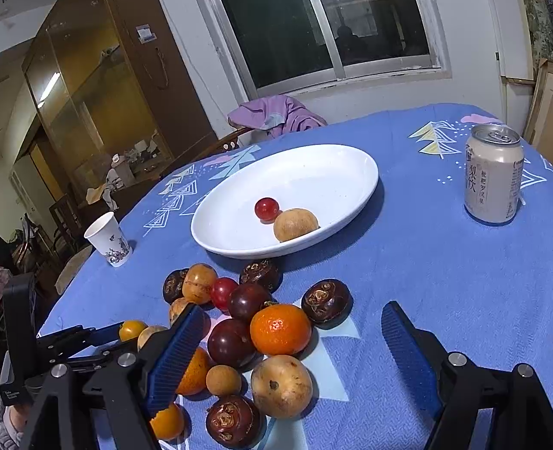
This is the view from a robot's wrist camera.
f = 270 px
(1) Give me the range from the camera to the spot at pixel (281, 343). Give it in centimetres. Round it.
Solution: ~17 centimetres
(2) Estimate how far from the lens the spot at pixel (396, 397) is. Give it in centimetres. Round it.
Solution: ~13 centimetres
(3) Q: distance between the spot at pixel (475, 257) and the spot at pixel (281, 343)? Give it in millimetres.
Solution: ~187 millimetres
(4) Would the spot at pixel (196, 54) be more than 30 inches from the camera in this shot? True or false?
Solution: true
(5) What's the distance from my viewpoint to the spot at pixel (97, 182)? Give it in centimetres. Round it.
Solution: ~166 centimetres
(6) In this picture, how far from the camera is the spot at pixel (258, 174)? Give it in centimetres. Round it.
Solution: ~45 centimetres
